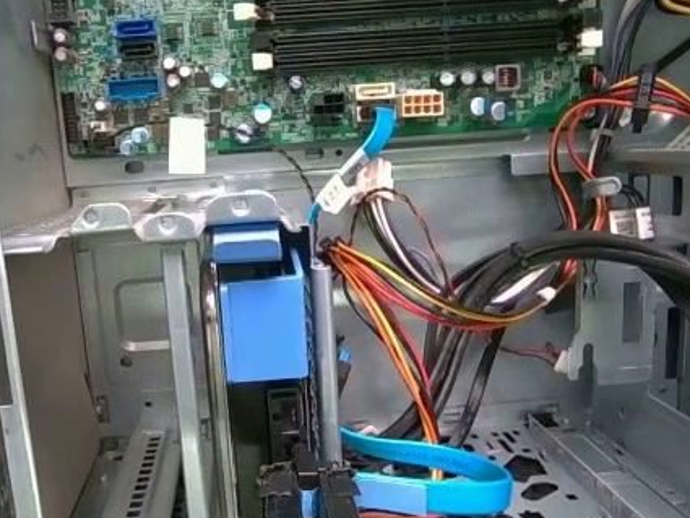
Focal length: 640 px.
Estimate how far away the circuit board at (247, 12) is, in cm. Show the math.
True size ≈ 23.1 cm
Edges: (49, 12), (588, 12)
Size in the image = 588 - 49 = 539 px
Distance = focal length · true size / size in the image = 640 · 23.1 / 539 = 27.4 cm
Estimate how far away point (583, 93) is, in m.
0.291
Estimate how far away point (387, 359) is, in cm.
32.5
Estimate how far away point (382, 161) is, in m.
0.294
